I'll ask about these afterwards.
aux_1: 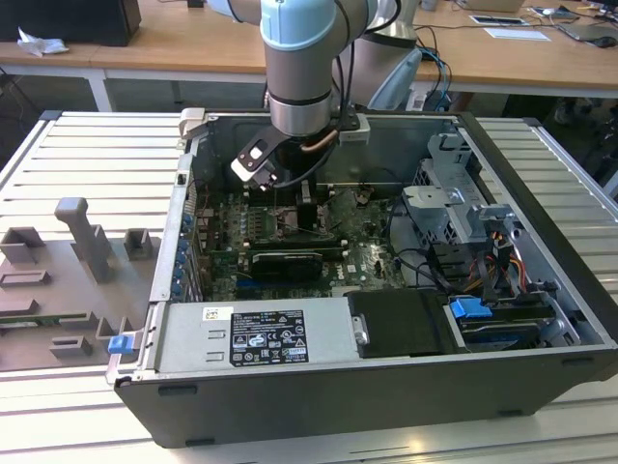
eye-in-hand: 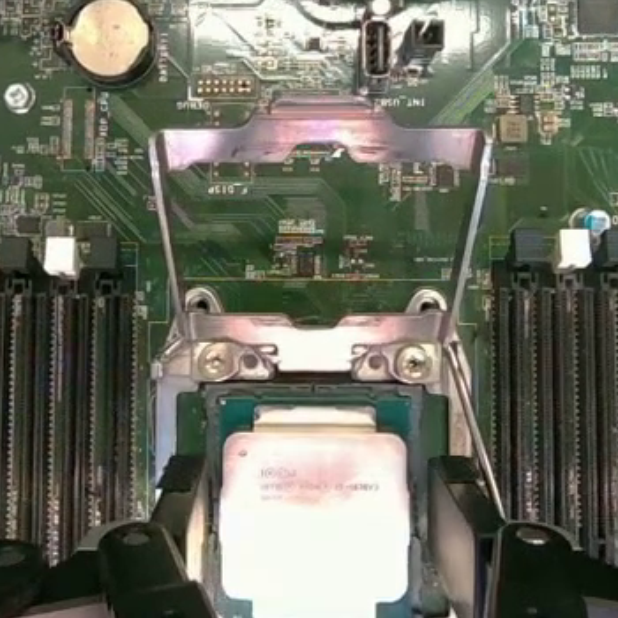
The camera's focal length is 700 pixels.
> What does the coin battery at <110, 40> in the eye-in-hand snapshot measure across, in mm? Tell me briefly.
Probably around 22 mm.
